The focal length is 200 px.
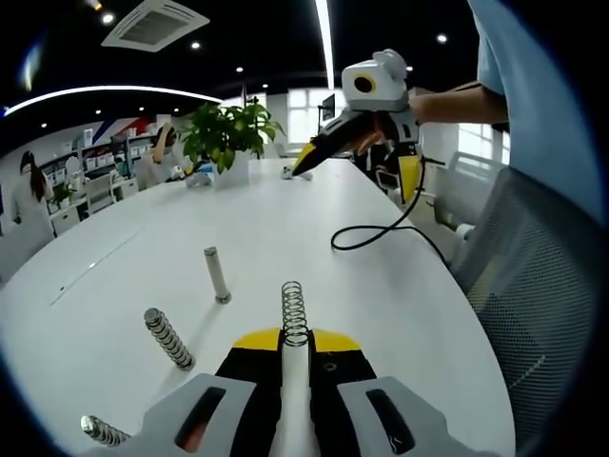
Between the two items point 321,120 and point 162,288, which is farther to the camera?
point 321,120

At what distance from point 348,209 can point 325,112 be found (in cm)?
270.3

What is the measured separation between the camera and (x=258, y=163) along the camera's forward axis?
1.399 metres

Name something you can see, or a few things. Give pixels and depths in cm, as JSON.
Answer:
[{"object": "bare pin", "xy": [217, 274], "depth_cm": 17.0}, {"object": "held spring", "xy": [293, 312], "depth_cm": 17.4}, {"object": "potted plant", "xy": [229, 138], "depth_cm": 59.0}]

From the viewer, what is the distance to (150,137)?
4155 mm

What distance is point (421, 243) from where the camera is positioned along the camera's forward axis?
28.2cm

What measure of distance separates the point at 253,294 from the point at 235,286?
2.6cm

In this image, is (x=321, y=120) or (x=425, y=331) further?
(x=321, y=120)

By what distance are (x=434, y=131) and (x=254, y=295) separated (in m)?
4.697

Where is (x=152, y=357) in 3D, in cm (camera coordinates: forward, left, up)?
(11.3, 12.4, -10.2)

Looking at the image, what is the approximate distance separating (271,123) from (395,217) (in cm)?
58.6

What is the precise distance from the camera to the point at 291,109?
15.562 ft

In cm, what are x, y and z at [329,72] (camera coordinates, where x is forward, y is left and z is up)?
(319.7, -65.3, 348.3)

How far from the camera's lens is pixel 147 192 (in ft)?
2.624

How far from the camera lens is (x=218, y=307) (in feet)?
0.579

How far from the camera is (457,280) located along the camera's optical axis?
0.200 m

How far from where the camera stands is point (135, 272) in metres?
0.218

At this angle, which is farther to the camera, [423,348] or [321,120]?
[321,120]
